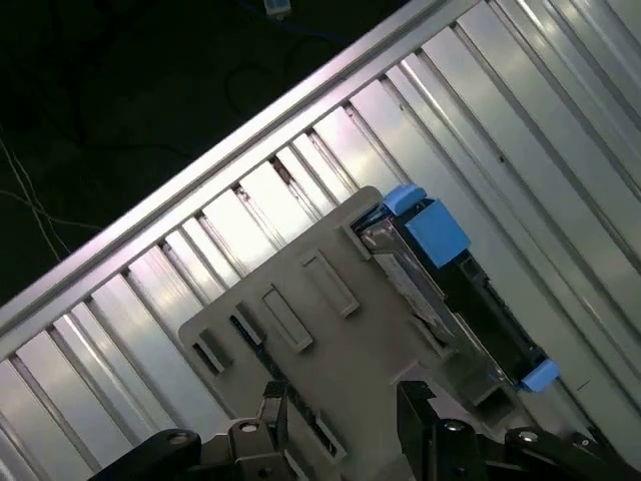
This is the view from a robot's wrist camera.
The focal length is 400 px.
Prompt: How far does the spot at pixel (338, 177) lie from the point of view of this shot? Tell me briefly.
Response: The distance from the camera to the spot at pixel (338, 177) is 345 millimeters.

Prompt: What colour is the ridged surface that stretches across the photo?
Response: It is silvery grey.

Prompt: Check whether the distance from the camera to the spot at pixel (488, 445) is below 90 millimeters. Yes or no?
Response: no

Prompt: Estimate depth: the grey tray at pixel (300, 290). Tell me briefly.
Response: The distance from the camera to the grey tray at pixel (300, 290) is 331 millimeters.

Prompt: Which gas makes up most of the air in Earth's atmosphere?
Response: Nitrogen

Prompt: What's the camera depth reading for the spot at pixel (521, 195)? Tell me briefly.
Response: Looking through the camera, the spot at pixel (521, 195) is about 345 millimeters away.

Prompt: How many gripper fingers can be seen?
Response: Two

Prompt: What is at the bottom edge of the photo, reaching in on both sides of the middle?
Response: Black gripper fingers

